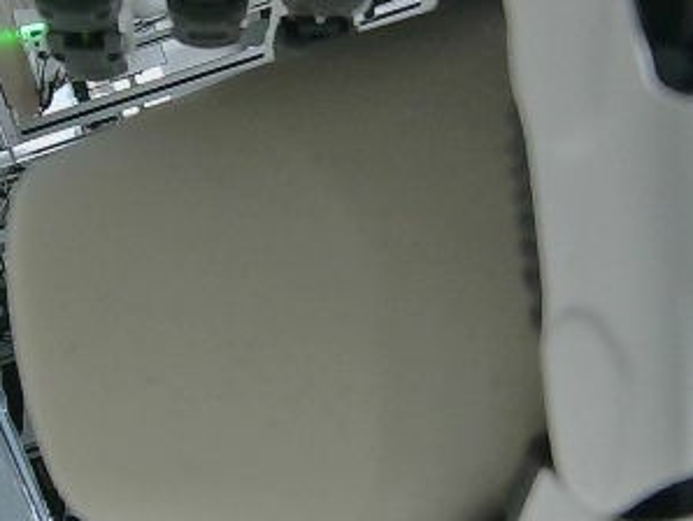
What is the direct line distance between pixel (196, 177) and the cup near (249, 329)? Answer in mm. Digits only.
17

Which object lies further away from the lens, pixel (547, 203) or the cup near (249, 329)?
cup near (249, 329)

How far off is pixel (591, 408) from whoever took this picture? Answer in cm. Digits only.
8.7

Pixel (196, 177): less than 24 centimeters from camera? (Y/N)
Y

